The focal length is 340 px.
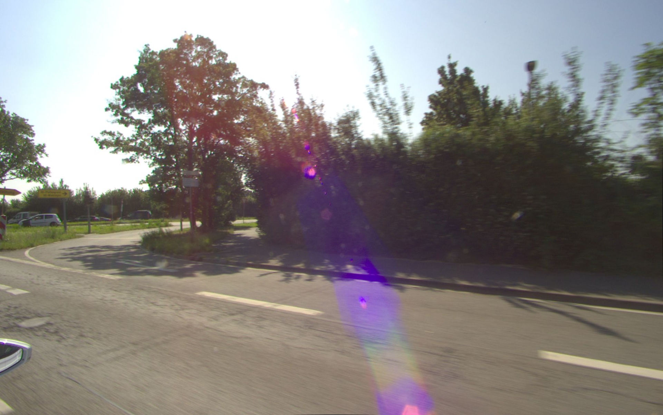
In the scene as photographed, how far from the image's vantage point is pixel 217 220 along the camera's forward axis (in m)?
25.2

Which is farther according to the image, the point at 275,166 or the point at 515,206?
the point at 275,166

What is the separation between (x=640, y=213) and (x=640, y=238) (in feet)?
2.11

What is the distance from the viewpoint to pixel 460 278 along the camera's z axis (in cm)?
783

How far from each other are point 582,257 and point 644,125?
310cm

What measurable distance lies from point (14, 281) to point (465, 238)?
1155 cm

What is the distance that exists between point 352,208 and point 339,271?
2.98m

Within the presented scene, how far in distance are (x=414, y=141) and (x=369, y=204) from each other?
2.49 m

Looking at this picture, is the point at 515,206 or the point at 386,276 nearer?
the point at 386,276

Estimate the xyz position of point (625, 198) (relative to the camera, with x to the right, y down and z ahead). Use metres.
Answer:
(6.85, -0.34, 7.89)

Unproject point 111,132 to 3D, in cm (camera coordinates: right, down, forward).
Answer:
(-1478, -523, 2275)

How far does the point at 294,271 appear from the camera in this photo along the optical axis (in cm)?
978

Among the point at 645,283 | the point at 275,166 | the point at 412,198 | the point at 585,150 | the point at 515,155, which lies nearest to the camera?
the point at 645,283

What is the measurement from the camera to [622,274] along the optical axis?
7617 mm

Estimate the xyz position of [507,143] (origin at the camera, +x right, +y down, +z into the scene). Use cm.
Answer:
(483, -187, 934)

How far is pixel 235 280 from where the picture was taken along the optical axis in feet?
27.5

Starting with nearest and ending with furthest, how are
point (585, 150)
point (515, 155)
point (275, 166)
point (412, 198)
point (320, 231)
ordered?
point (585, 150), point (515, 155), point (412, 198), point (320, 231), point (275, 166)

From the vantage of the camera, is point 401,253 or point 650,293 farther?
point 401,253

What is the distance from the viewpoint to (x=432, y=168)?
1006 cm

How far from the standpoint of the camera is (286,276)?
8936 mm

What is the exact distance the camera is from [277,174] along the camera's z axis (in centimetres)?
1398

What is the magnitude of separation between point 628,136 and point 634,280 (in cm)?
339

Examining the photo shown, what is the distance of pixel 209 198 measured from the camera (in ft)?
80.0
